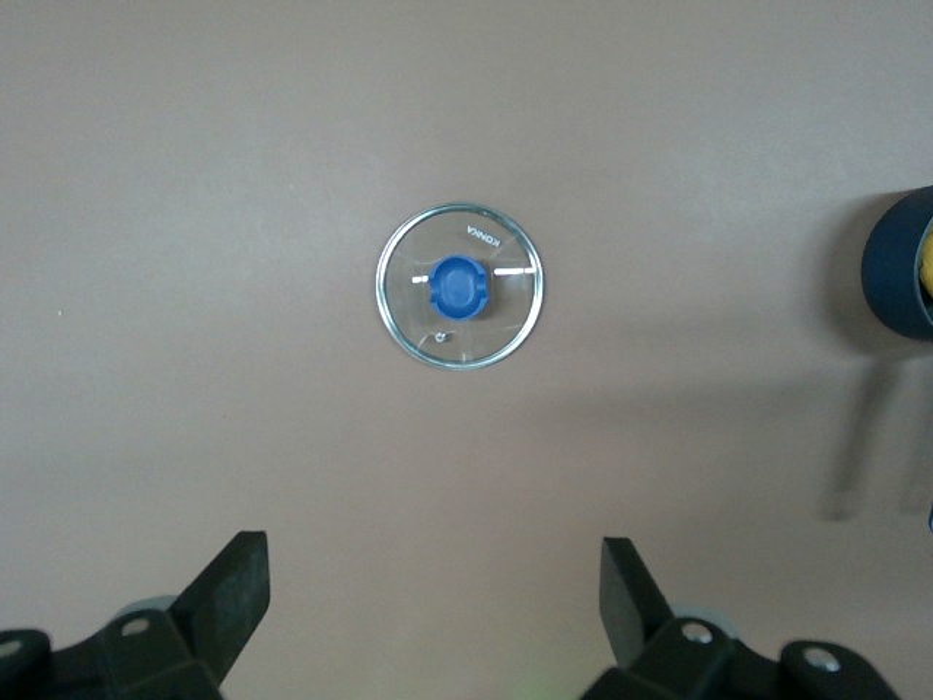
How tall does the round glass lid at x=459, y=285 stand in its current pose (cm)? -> 5.6 cm.
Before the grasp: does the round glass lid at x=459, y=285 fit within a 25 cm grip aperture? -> Yes.
